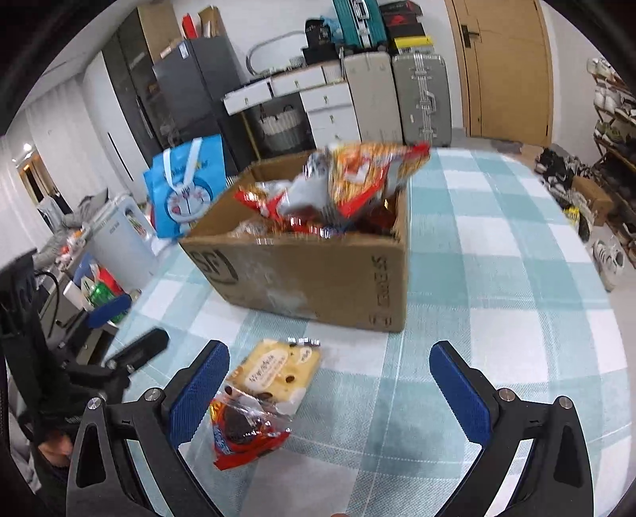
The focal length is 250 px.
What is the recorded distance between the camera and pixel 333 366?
0.710 ft

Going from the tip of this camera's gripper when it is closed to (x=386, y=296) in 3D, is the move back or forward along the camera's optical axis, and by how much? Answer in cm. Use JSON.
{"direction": "forward", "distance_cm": 5.4}

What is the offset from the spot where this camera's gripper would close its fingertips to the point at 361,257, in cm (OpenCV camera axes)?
(2.0, -4.8, 2.9)

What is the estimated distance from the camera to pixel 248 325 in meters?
0.27

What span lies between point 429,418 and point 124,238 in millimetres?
804

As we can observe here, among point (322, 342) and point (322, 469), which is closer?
point (322, 469)

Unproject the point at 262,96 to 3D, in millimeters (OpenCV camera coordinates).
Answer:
(-670, -1797, 1903)

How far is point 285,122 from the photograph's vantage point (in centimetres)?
219.6

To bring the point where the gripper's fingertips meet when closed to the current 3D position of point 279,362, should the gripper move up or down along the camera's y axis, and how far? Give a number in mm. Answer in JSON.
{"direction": "down", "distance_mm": 40}

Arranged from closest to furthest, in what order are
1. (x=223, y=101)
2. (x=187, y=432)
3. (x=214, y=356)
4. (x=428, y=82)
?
(x=187, y=432) → (x=214, y=356) → (x=428, y=82) → (x=223, y=101)

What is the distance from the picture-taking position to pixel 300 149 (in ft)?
8.17

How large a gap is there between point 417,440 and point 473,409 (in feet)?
0.40

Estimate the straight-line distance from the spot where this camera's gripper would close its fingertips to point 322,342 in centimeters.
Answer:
11.2

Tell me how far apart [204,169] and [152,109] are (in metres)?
2.87

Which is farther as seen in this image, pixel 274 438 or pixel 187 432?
pixel 274 438

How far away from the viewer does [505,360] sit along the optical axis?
17.2cm

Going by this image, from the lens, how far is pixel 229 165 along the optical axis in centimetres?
238.5

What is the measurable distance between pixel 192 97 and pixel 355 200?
2885mm

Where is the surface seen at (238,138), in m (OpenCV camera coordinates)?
(-1.027, -1.545, 2.311)

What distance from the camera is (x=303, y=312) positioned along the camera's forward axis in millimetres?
244

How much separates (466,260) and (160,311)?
457 mm

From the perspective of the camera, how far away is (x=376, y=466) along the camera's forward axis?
0.476 ft

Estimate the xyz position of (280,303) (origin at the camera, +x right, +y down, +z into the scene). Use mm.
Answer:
(-50, 29, 245)

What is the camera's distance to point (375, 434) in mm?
165

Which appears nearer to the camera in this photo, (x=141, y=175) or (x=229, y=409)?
(x=229, y=409)

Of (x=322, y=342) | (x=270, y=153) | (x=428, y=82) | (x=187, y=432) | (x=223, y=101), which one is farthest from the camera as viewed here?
(x=270, y=153)

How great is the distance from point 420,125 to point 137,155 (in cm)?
367.4
